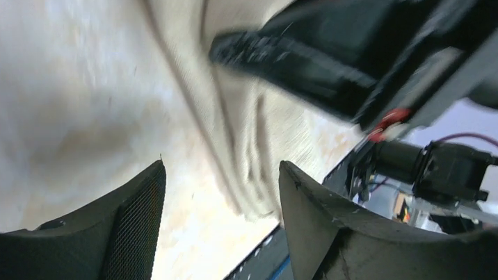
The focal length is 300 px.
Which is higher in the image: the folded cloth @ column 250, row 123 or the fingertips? The folded cloth @ column 250, row 123
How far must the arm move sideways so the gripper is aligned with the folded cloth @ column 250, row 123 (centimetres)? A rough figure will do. Right 2 cm
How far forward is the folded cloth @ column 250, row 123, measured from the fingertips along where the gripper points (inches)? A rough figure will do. 2 in
